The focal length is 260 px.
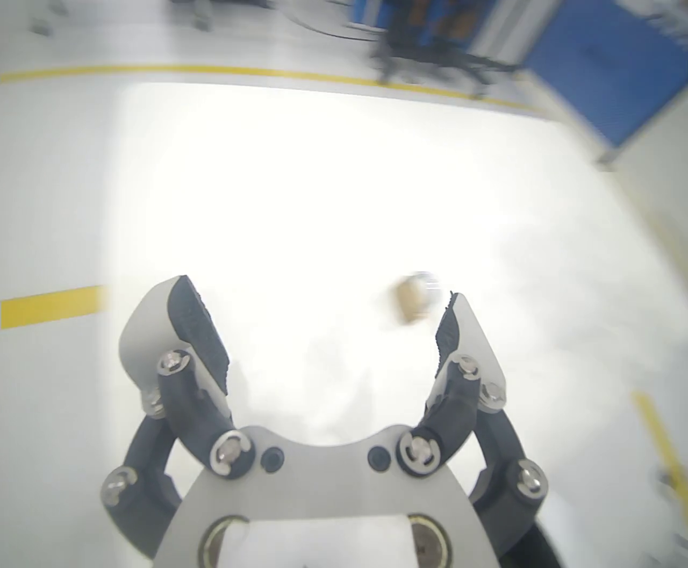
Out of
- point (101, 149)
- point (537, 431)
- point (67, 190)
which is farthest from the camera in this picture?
point (101, 149)

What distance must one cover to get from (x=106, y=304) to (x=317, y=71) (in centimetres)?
220.0

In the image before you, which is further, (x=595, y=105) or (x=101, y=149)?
(x=595, y=105)

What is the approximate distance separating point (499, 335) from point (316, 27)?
2.996 meters

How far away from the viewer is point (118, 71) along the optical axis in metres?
1.332

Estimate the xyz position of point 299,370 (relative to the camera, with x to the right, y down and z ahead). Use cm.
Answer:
(-3.1, 7.7, 22.9)

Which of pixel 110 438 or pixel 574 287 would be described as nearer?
pixel 110 438

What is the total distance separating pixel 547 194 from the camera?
470 mm

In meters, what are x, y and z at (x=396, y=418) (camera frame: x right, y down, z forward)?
(0.057, 0.123, 0.232)

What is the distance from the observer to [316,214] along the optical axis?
1.022 ft

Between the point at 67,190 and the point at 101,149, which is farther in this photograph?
the point at 101,149

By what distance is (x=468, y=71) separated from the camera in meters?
2.102

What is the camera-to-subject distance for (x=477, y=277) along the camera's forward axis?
1.083 feet

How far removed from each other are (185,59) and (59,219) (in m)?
1.329

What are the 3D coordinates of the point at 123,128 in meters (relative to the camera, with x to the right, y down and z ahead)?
(-0.259, -0.190, 0.297)

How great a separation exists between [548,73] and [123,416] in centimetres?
406.6

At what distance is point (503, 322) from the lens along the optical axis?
1.015 feet

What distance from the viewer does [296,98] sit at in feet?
1.322

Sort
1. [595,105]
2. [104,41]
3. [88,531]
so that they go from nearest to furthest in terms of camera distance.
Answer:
[88,531]
[104,41]
[595,105]

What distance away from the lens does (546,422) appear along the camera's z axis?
0.270 m

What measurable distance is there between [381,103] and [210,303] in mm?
457

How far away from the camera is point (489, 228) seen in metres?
0.379

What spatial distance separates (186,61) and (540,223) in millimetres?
2110
